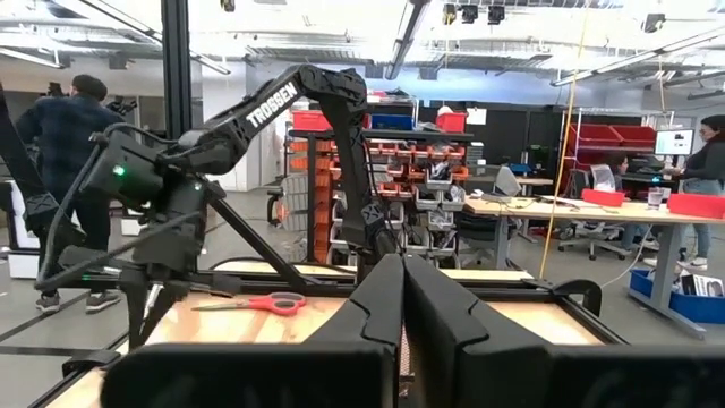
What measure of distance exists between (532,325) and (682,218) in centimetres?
216.9

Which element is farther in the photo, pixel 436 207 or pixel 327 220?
pixel 327 220

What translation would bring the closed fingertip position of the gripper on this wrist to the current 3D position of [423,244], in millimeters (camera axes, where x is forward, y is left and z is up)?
(2176, -358, -221)

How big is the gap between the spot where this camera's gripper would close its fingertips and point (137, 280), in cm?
38.9

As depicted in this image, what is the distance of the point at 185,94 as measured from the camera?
0.64 m

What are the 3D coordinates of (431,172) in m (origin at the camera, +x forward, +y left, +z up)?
(2.190, -0.400, 0.195)

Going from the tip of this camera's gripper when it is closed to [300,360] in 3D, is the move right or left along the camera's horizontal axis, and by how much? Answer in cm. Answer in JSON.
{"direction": "left", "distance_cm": 1.6}

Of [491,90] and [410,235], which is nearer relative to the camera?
[410,235]

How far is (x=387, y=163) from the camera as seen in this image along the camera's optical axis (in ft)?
7.34

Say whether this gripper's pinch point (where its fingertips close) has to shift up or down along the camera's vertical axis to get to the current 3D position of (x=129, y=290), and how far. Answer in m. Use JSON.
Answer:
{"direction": "down", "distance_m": 0.073}

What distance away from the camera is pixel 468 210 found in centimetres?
226.0

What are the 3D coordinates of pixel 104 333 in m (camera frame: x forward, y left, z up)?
(2.052, 1.460, -0.722)

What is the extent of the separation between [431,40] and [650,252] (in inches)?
132.05

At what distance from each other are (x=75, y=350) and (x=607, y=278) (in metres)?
3.77

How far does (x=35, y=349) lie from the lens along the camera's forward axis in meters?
1.88

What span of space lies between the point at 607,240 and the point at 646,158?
0.92 m

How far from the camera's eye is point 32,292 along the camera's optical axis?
8.313ft

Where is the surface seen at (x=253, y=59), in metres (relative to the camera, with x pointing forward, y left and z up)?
(4.923, 1.486, 1.964)

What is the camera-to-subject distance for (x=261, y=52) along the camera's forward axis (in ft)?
16.02

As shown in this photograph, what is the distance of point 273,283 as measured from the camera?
2.334 feet

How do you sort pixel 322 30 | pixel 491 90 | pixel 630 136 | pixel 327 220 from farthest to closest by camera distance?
1. pixel 491 90
2. pixel 322 30
3. pixel 630 136
4. pixel 327 220

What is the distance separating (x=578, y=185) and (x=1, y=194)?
439.1cm

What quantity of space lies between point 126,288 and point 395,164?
1.93 metres

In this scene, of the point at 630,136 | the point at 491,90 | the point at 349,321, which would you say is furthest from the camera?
the point at 491,90

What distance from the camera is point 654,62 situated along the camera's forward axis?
464.7 centimetres

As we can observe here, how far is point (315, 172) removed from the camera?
8.205ft

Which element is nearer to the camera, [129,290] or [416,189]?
[129,290]
